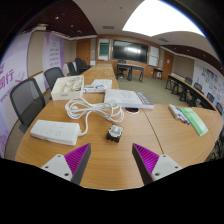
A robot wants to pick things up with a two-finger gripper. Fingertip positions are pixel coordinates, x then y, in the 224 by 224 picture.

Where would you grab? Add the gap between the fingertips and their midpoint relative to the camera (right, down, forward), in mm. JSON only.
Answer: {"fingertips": [[105, 131], [124, 137]], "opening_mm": 68, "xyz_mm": [10, 80, 298]}

